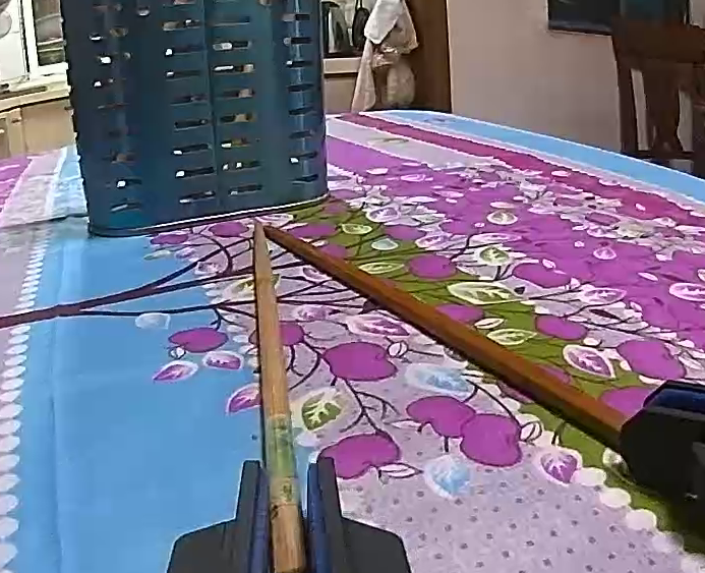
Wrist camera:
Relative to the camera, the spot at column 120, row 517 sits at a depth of 12.6cm.
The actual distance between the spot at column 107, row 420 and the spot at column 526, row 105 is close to 178.1cm.
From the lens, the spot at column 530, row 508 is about 12.8cm away.
